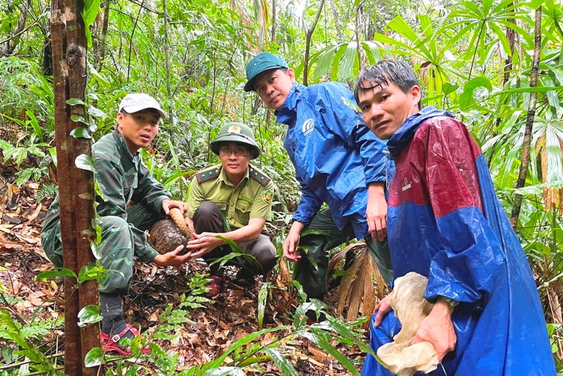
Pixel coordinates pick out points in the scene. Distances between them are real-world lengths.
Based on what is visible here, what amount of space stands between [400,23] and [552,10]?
861 millimetres

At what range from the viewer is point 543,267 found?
2753 mm

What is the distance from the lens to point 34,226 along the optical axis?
3.24m

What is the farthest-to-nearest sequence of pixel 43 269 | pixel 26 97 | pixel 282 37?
pixel 282 37
pixel 26 97
pixel 43 269

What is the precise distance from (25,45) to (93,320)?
5.08 meters

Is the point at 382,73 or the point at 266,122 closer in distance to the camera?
the point at 382,73

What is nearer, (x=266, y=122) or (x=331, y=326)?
(x=331, y=326)

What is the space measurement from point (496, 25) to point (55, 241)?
9.97ft

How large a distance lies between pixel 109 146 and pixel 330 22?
27.2ft

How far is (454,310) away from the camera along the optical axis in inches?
51.7

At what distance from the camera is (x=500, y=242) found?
1336mm

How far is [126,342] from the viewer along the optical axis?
1.50m

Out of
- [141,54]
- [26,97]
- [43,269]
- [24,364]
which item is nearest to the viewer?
[24,364]

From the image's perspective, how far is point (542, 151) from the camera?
2052 mm

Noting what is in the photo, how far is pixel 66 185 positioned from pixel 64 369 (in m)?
0.64

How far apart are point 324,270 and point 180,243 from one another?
3.78 ft

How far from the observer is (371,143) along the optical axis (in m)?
2.42

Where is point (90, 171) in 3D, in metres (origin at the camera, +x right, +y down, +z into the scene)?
(-0.58, -0.05, 1.17)

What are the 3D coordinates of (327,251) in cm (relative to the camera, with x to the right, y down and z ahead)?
(36, 50, 303)

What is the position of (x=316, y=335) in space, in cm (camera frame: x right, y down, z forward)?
(11, 47, 122)

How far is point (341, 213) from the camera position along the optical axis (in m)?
2.69

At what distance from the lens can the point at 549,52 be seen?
2.56 metres

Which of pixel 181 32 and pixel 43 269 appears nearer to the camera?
pixel 43 269
